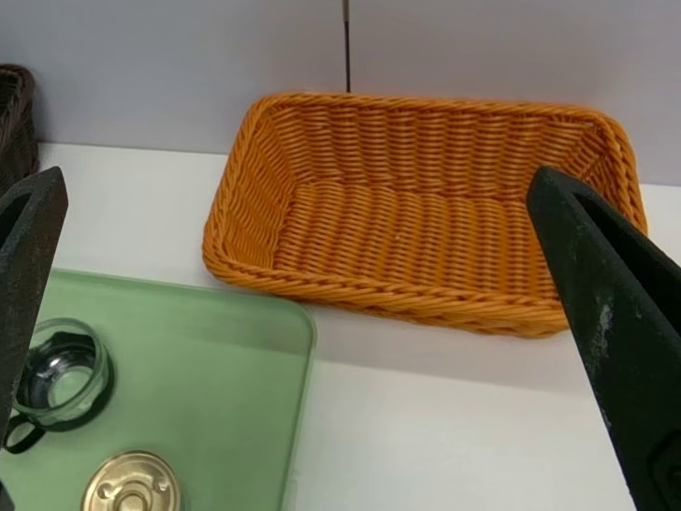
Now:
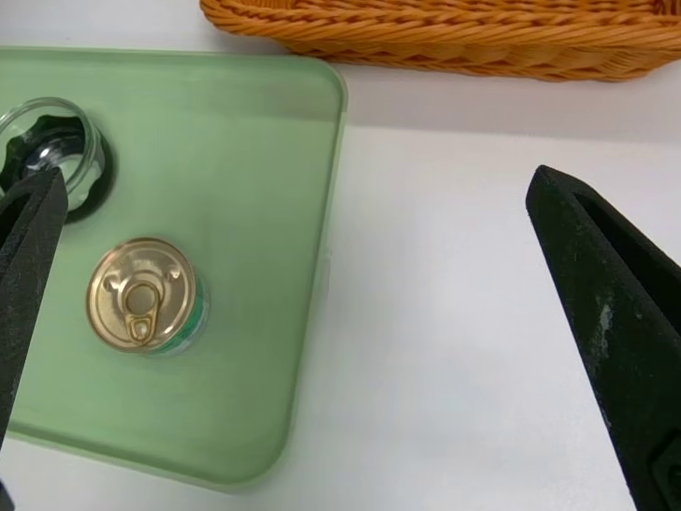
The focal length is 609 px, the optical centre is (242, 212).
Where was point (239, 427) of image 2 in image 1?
out of view
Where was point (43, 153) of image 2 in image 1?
[53, 362]
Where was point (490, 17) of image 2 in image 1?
[427, 290]
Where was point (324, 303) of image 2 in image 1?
out of view
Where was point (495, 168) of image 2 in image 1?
[436, 404]
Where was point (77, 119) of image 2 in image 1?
[88, 337]
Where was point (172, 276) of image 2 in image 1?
[160, 488]
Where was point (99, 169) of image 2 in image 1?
[103, 384]
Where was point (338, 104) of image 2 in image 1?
[308, 341]
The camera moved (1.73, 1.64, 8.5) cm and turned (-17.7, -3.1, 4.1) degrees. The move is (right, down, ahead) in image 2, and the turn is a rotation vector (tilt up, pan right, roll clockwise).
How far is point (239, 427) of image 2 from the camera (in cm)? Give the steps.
Same point in image 1: out of view, so can't triangulate
Depth ≈ 33.8 cm
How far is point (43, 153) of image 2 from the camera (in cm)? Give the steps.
Same point in image 1: (53, 362)
Lens distortion: small
Without the rotation = (53, 362) rotated by (17.7, 3.1, -4.1) degrees = (98, 182)
Disparity in x = 98 - 43 = 55 px
Pixels from centre = 98 - 242 = -144 px
Depth = (focal length × move right - pixels from centre × move ahead) / disparity = (609 × 1.73 - (-144) × 8.5) / 55 = (1053.57 - (-1224)) / 55 = 2277.57 / 55 = 41.4 cm
